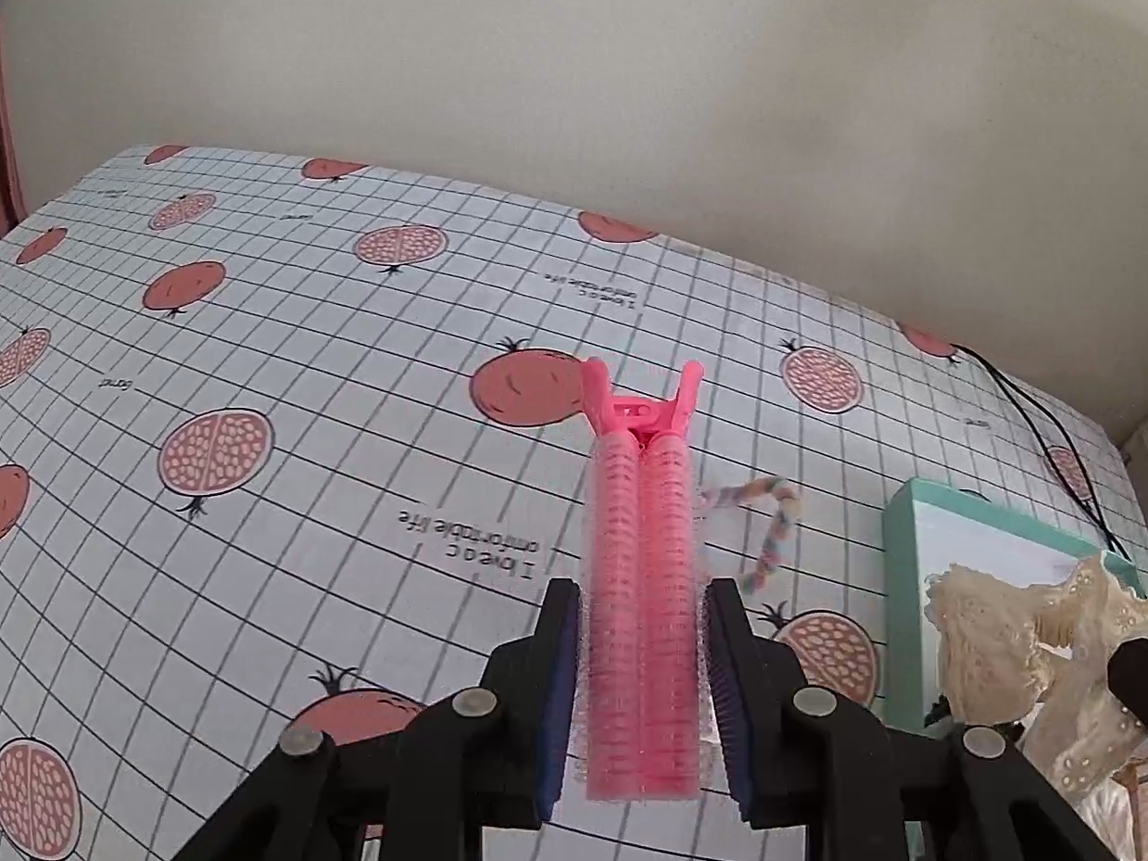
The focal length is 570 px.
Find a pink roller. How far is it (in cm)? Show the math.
Pixel: (640, 572)
Endpoints: (589, 579), (697, 579)
Size in the image = 697 − 589 = 108 px
Physical size ≈ 2.2 cm
Depth = focal length × physical size ÷ size in the image = 570 × 2.2 ÷ 108 = 11.6 cm
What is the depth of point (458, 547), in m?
0.244
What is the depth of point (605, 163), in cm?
47.4
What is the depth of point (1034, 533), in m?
0.299
